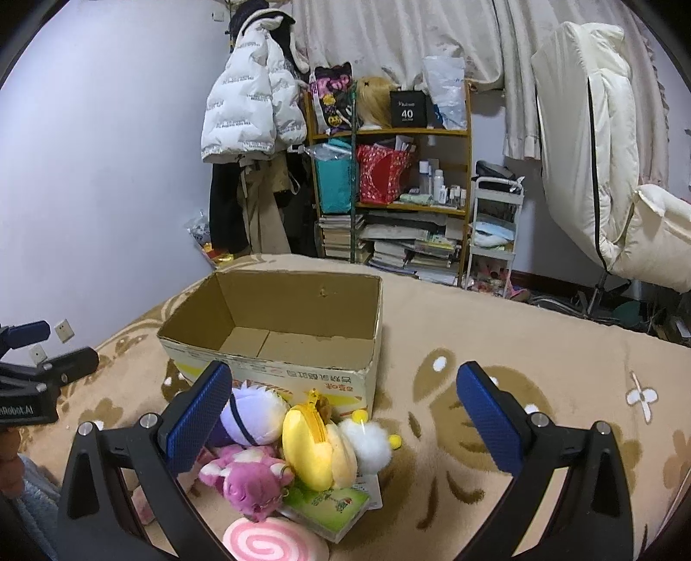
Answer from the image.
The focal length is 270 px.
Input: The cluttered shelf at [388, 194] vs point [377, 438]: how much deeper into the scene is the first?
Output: 84.3 centimetres.
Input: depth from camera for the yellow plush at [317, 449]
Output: 17.0 centimetres.
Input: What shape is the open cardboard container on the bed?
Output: It is a rectangular box with an open top.
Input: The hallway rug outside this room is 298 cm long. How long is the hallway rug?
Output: The hallway rug is 298 cm long.
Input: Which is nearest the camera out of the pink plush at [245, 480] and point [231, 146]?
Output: The pink plush at [245, 480].
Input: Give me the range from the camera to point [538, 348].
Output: 32.3 centimetres.
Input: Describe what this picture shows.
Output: A gripper is held over a bed with a pile of colourful soft toys and an empty cardboard box, with a crowded shelf, hanging clothes and curtains behind.
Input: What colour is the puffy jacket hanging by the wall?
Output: White
